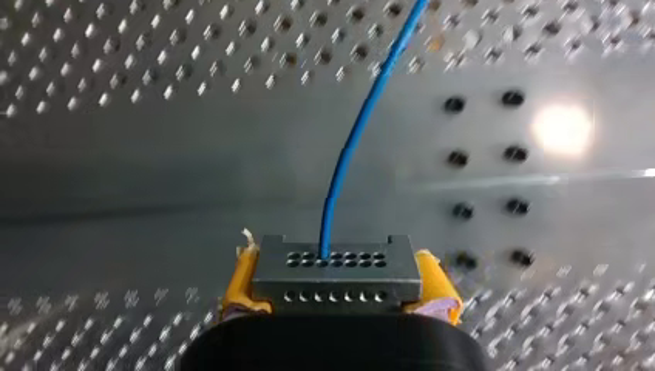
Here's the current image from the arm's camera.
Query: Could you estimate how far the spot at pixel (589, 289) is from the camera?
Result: 10.5 inches
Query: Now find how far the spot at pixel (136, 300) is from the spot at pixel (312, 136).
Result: 6.0 inches
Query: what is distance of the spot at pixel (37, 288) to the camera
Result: 11.7 inches
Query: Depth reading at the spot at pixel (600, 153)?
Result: 9.9 inches
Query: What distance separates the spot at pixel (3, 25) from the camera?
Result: 10.7 inches
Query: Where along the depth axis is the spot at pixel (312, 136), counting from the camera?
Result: 10.4 inches
